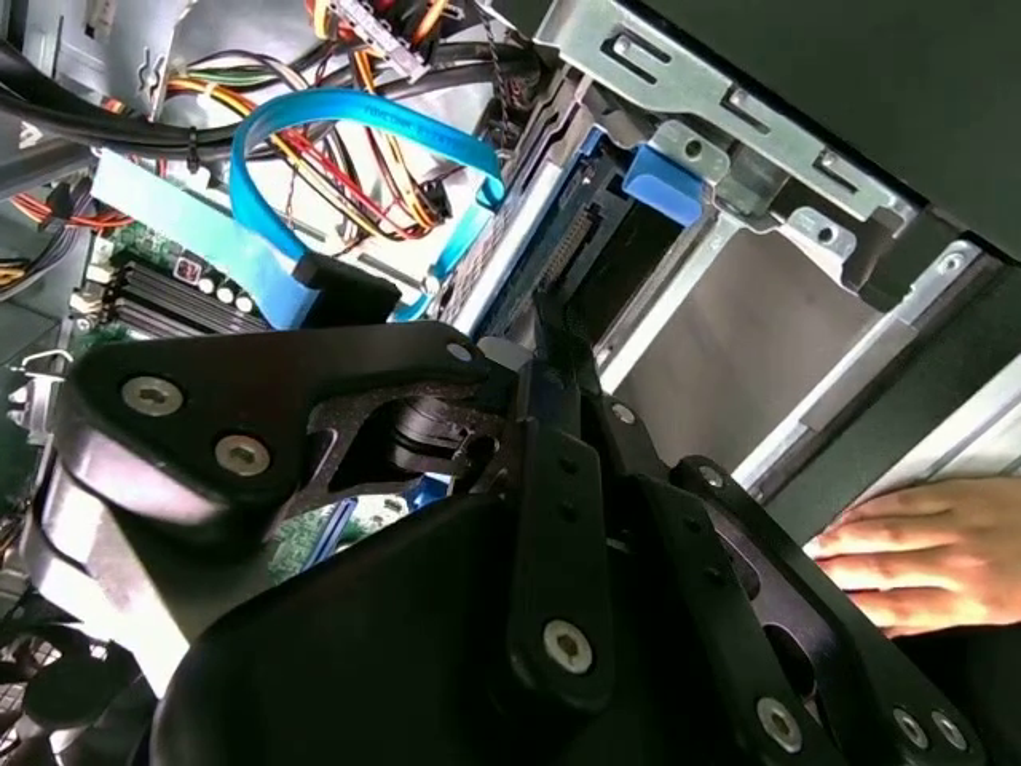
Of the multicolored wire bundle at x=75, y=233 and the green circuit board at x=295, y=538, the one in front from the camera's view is the multicolored wire bundle.
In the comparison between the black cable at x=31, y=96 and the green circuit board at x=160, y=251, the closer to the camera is the black cable.
